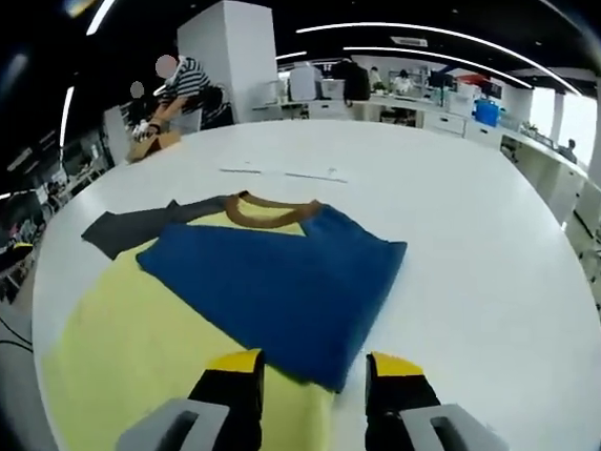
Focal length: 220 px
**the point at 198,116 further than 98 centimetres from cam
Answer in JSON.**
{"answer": true}

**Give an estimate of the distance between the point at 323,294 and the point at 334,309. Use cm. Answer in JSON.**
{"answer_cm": 1.6}

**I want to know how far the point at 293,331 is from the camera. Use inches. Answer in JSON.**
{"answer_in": 5.5}

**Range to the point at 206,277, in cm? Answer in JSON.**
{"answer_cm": 19.0}

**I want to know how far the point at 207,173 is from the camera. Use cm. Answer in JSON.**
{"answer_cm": 47.1}

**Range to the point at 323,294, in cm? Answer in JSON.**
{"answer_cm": 16.3}

